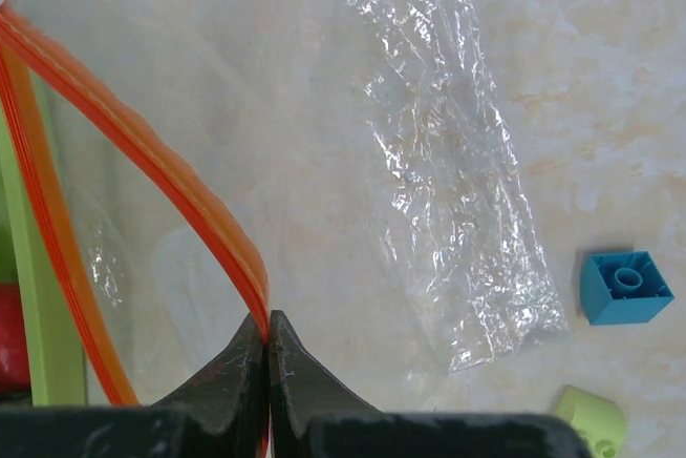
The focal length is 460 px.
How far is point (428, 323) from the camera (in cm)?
28.6
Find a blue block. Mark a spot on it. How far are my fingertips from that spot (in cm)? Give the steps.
Where the fingertips would meet: at (267, 318), depth: about 14.9 cm
Blue block: at (626, 294), depth: about 25.2 cm
Ahead = object depth - fingertip depth = 25.2 - 14.9 = 10.3 cm
Right of the fingertips: about 19.9 cm
Down from the fingertips: about 0.2 cm
Straight-line distance = sqrt(ahead^2 + right^2 + down^2) = sqrt(10.3^2 + 19.9^2 + 0.2^2) = 22.4 cm
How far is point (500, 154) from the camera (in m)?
0.268
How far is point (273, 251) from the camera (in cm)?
29.0
